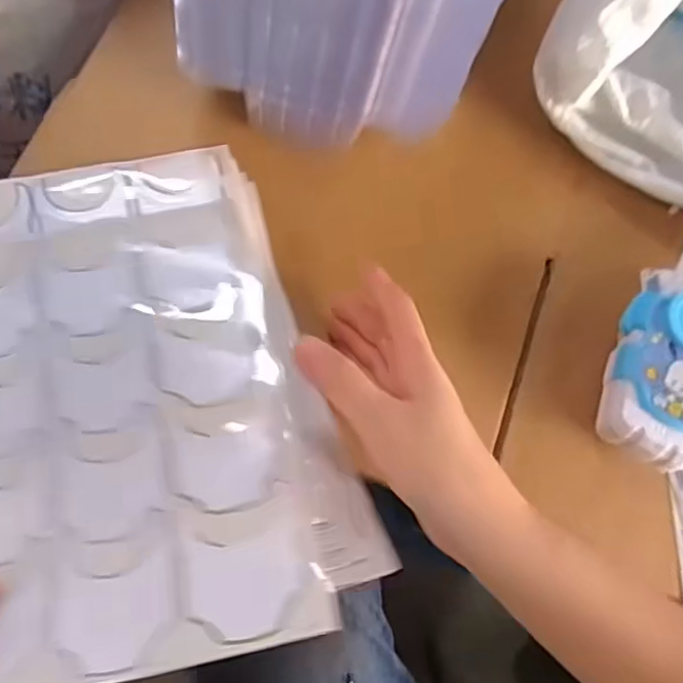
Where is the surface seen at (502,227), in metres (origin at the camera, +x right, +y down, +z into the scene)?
(0.104, -0.075, 0.421)

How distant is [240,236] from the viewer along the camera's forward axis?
38.1 cm

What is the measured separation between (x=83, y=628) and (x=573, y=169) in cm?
40.8

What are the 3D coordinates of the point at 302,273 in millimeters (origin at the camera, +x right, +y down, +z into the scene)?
(-26, -44, 399)

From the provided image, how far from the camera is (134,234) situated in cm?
36.9

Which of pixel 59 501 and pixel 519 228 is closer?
pixel 59 501

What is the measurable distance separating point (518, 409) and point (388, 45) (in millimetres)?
220

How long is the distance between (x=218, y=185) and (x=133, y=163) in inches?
2.35

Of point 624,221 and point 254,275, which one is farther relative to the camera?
point 624,221

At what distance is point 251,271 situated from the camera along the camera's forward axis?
1.222 feet

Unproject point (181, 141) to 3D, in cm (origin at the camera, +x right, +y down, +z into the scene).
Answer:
(-11.0, -13.6, 41.3)

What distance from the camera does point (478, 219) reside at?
0.42m

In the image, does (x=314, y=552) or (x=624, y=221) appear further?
(x=624, y=221)

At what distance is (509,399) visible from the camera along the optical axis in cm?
38.8

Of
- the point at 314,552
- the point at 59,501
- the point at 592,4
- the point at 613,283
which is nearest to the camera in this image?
the point at 314,552

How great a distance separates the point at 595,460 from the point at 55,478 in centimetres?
30.7

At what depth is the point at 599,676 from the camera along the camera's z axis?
274 millimetres

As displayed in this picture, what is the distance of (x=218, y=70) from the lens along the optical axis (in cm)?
36.5

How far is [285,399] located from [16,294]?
0.574ft

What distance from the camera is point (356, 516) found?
0.30 meters

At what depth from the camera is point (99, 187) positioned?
0.38 m

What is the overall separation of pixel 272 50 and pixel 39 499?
277 millimetres

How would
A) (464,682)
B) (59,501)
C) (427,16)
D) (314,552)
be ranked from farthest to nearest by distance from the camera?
(464,682) → (427,16) → (59,501) → (314,552)
